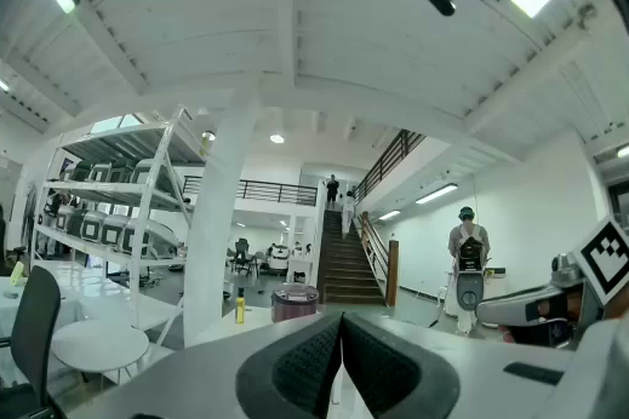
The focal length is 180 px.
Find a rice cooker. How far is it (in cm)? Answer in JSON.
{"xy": [295, 304], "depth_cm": 81.1}
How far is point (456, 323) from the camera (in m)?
2.22
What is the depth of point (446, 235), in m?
3.65
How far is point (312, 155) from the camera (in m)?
7.79
